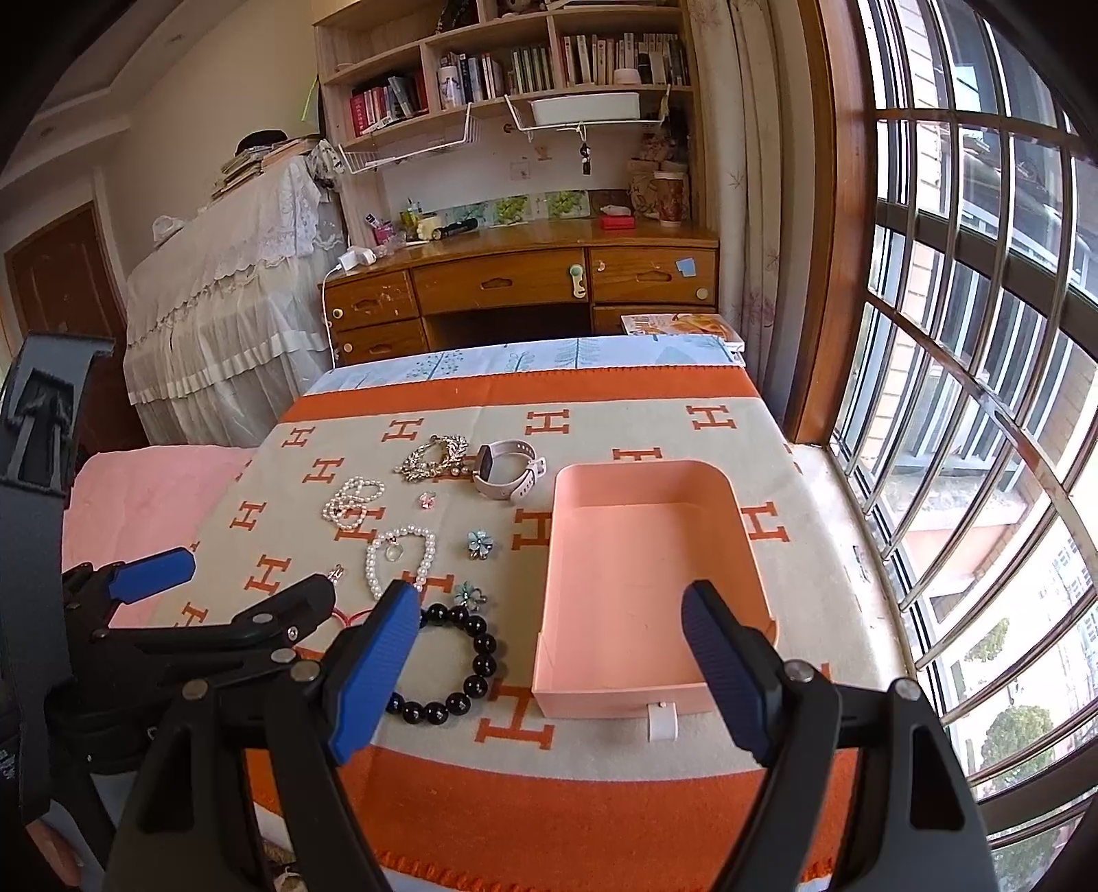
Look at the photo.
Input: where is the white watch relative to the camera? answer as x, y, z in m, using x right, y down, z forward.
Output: -0.029, 0.013, 0.359
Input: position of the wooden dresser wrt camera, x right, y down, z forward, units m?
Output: -0.166, -0.507, 1.057
